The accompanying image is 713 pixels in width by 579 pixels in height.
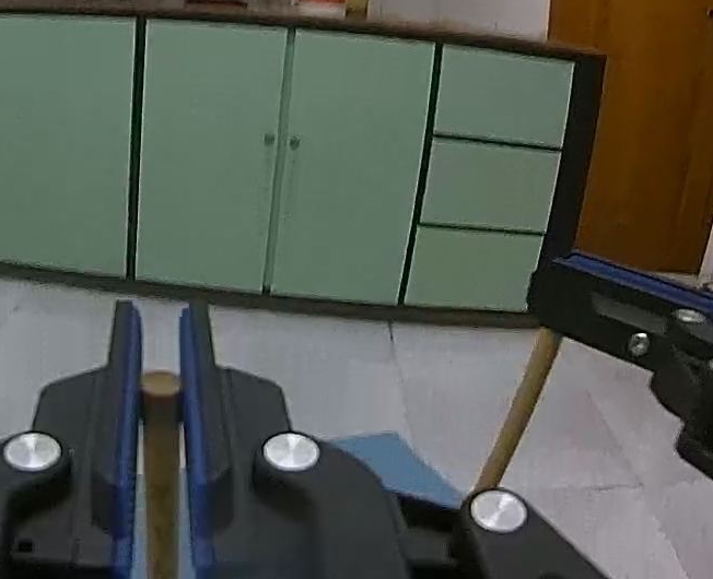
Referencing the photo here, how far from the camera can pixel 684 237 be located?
8.240 ft

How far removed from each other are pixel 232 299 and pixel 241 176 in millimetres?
351

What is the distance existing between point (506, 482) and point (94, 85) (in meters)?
1.34

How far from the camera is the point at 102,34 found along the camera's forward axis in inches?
57.95

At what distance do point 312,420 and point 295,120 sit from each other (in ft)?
2.35

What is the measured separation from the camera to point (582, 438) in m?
1.48

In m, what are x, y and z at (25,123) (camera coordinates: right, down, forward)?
(-0.848, -0.420, 1.548)

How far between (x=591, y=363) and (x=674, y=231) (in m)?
1.01

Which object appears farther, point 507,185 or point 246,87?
point 507,185

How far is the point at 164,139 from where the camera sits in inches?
63.03

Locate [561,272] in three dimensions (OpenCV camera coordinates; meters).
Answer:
(0.054, -0.003, 0.171)

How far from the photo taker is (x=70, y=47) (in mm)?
1477

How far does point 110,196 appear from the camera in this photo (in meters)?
1.66

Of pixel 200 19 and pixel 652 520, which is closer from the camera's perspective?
pixel 652 520

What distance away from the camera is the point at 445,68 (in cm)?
158.9

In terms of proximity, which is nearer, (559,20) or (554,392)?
(554,392)

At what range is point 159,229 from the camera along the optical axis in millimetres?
1706

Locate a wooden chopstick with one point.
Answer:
(160, 535)
